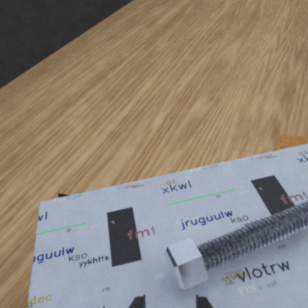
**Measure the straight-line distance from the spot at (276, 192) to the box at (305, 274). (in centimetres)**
5.1 centimetres

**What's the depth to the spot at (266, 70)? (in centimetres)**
45.7 centimetres

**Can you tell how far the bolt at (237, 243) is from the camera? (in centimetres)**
15.7 centimetres

